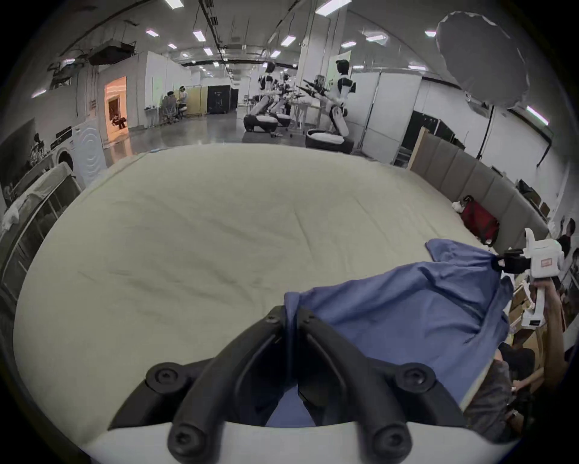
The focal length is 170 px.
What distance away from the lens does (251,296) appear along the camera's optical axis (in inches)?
8.65

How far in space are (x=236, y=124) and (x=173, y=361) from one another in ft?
16.44

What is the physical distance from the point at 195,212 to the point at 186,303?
0.21m

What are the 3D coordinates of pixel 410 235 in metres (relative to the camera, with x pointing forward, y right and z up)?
(0.398, 0.335, -0.008)

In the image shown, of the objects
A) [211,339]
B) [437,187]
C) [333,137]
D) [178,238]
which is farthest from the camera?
[333,137]

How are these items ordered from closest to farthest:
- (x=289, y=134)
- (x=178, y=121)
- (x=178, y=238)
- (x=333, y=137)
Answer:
(x=178, y=238), (x=333, y=137), (x=289, y=134), (x=178, y=121)

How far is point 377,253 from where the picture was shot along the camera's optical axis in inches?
12.70

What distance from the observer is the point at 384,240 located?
36.0 cm

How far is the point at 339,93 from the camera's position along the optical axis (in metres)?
1.74

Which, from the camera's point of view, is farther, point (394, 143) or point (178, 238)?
point (394, 143)

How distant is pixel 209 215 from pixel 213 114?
320.45 inches

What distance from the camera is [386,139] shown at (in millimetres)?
2368

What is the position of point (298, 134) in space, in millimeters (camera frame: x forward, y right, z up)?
(3385, 205, 2158)

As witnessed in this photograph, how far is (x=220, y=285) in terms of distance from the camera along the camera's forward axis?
0.22 m

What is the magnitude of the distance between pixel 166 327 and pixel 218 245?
0.16 meters

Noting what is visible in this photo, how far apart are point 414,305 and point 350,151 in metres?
2.60

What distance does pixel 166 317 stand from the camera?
0.553ft

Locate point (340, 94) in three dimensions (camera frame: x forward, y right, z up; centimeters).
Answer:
(174.3, 67.2, 184.0)

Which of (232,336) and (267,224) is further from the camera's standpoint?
(267,224)

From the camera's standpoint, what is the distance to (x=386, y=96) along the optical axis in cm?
206.7

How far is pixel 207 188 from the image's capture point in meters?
0.41

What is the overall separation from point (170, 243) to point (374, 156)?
3.37 meters

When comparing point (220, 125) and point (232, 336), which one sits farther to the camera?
point (220, 125)
